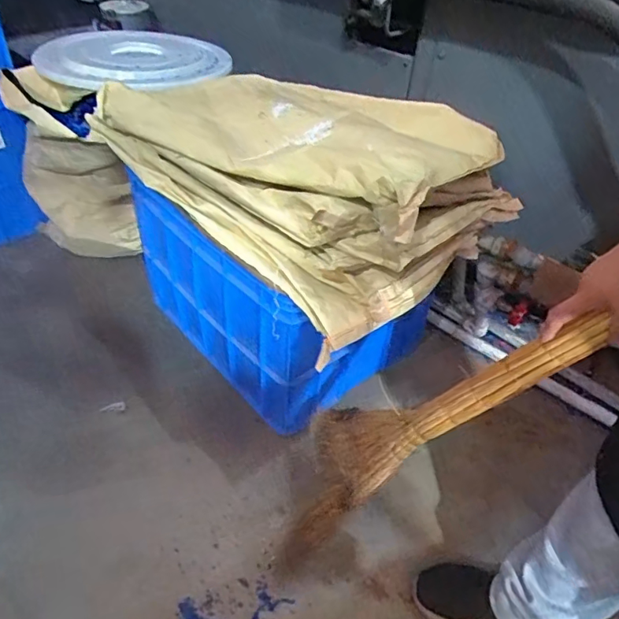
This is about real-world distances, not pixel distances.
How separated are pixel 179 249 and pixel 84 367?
0.401 m

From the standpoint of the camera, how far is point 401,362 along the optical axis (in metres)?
1.316

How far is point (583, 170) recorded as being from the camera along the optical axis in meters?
1.079

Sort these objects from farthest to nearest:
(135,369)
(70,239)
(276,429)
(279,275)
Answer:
(70,239)
(135,369)
(276,429)
(279,275)

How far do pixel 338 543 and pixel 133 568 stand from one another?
0.360 metres

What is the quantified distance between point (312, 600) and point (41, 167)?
4.041 ft

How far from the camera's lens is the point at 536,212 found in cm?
109.1

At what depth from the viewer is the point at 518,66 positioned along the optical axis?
42.08 inches

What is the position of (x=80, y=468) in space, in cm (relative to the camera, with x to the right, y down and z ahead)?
(-45.5, 31.7, 101.2)

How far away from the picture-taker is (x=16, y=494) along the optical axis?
3.145 feet

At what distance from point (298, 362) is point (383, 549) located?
37.4 centimetres

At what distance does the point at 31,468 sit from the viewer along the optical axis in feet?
3.295

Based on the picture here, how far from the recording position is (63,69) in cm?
126.6

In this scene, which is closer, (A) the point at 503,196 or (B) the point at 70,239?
(A) the point at 503,196

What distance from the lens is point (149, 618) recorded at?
32.37 inches

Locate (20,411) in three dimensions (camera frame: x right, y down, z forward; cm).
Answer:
(-63.4, 22.4, 111.7)

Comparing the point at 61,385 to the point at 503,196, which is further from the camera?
the point at 61,385

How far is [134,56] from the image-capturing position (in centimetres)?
136.0

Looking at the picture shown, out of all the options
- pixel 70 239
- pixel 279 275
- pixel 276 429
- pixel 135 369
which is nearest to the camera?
pixel 279 275

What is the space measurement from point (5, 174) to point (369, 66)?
1078 millimetres

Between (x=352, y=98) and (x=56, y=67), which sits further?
(x=56, y=67)

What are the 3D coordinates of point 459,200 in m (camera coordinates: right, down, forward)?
(0.275, -0.200, 0.934)

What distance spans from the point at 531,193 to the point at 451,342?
437 millimetres
